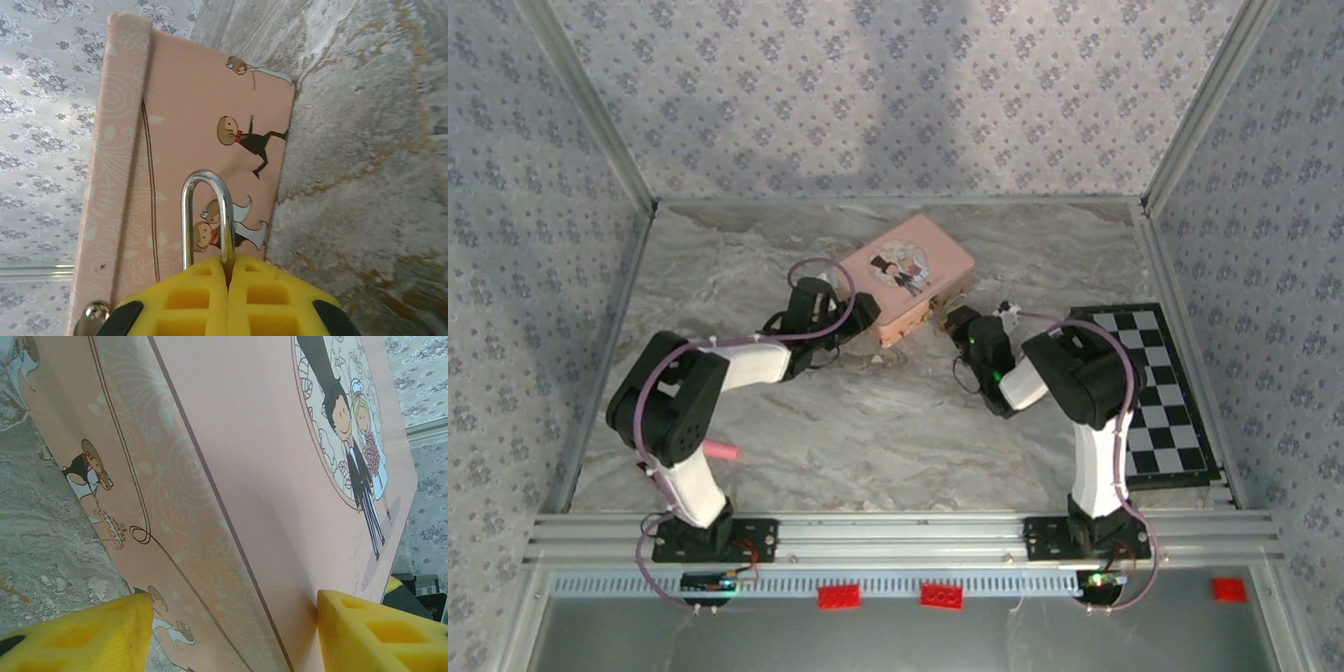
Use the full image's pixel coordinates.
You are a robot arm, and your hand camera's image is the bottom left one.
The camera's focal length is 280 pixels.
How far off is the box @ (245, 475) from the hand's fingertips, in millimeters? 46mm
